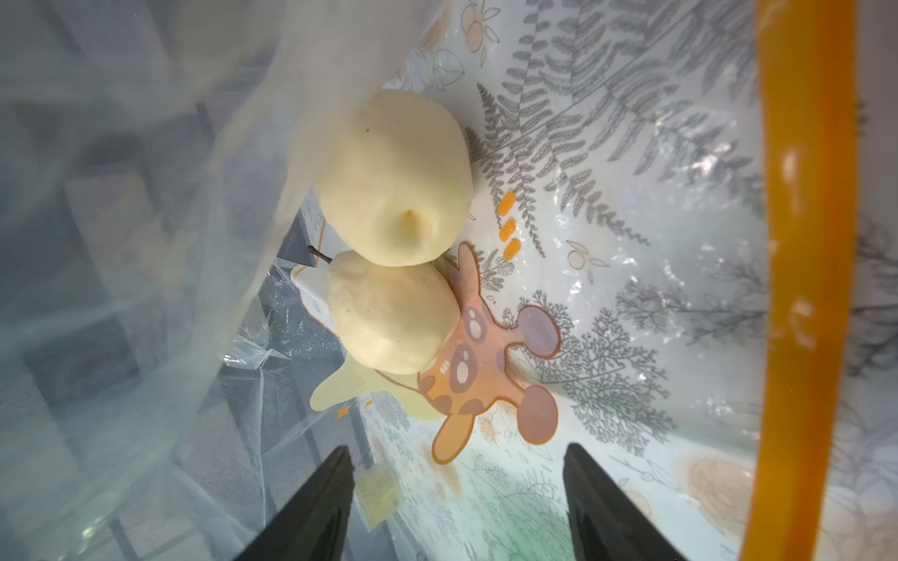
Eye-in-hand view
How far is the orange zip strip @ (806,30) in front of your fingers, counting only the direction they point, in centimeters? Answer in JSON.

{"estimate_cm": 2.0}

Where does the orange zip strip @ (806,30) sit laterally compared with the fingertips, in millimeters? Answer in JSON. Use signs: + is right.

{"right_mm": 74}

